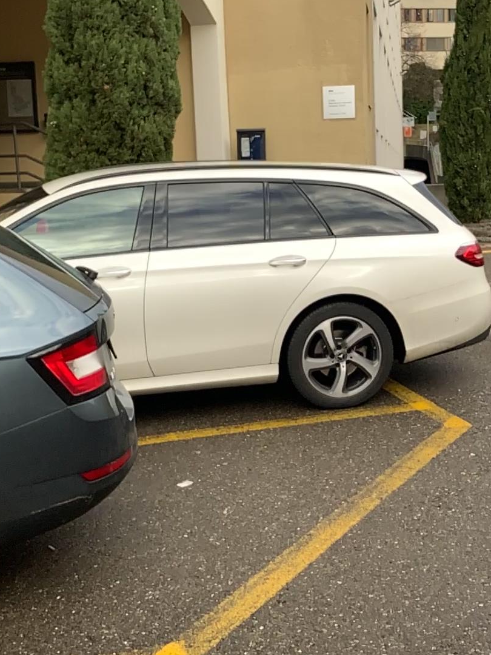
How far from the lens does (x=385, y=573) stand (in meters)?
3.62

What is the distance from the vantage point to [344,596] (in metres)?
3.48

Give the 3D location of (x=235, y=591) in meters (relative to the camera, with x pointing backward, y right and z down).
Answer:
(-3.54, -0.03, 0.94)

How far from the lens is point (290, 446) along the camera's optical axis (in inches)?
197

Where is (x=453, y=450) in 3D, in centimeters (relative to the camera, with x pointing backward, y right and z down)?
(-480, 103, 61)

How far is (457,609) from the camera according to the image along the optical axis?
10.9ft

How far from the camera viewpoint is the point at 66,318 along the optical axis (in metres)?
3.70

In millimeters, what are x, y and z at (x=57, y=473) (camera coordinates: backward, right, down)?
(-3520, -658, 513)

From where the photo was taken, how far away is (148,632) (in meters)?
3.29

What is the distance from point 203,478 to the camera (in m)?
4.62

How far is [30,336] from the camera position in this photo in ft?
11.5

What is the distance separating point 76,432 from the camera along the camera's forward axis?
3509 mm
